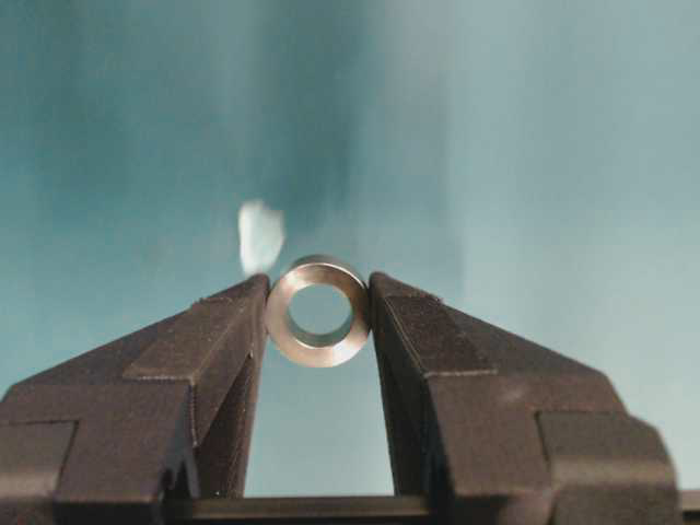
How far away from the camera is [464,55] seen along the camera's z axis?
0.197 m

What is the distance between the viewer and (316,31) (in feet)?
0.637

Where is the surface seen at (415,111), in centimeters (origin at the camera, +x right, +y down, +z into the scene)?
(2.2, -4.2, 19.7)

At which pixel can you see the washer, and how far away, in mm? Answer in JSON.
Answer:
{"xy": [318, 312], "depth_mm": 200}

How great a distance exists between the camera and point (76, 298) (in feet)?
0.651

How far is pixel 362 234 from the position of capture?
20.0 centimetres

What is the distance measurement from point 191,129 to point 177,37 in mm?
25

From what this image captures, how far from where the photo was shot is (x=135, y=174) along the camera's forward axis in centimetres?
19.6

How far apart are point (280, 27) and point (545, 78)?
0.076 m

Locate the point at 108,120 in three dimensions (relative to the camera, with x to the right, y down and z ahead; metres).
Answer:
(-0.064, -0.038, 0.194)

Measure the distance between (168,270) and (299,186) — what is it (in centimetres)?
4.4

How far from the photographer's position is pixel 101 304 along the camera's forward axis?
0.653ft

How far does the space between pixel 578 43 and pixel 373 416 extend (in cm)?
12.3

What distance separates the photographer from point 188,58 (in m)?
0.193

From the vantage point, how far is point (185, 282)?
19.9cm
